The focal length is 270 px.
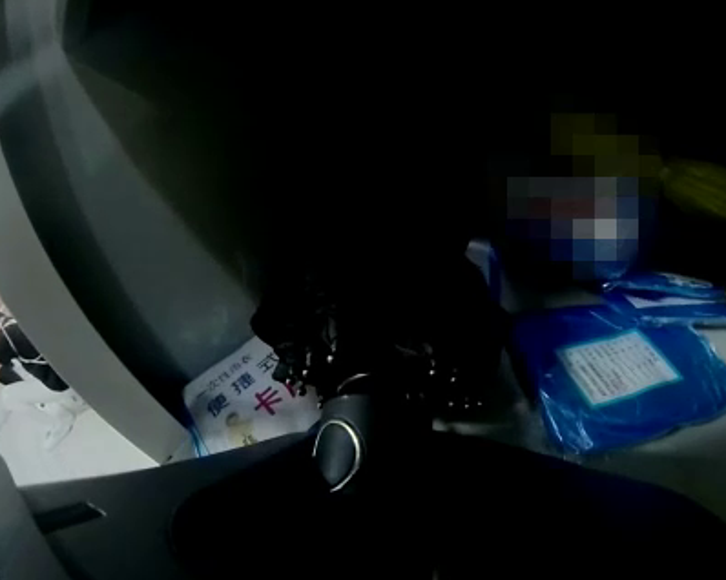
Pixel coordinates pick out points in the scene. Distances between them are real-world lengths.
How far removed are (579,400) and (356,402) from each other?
0.315 ft

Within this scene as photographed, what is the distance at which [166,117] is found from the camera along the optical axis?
9.6 centimetres

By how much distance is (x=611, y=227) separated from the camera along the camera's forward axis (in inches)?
3.93

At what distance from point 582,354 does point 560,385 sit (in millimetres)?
23

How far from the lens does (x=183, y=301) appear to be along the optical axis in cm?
12.7

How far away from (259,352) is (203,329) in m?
0.034

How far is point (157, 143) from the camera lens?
98mm

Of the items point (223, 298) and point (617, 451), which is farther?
point (223, 298)

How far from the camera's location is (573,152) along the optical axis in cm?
14.7

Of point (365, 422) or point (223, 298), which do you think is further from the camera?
point (223, 298)

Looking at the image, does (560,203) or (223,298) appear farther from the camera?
(223,298)

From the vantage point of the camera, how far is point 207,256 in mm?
131

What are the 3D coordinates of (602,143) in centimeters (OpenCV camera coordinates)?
(16.0, -10.1, 13.4)

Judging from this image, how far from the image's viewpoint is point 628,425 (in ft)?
0.257

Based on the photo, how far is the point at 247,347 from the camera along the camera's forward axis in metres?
0.156

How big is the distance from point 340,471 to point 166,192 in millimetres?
132

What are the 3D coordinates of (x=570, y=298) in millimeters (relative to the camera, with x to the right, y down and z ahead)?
(121, 5, 137)

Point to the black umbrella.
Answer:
(369, 347)
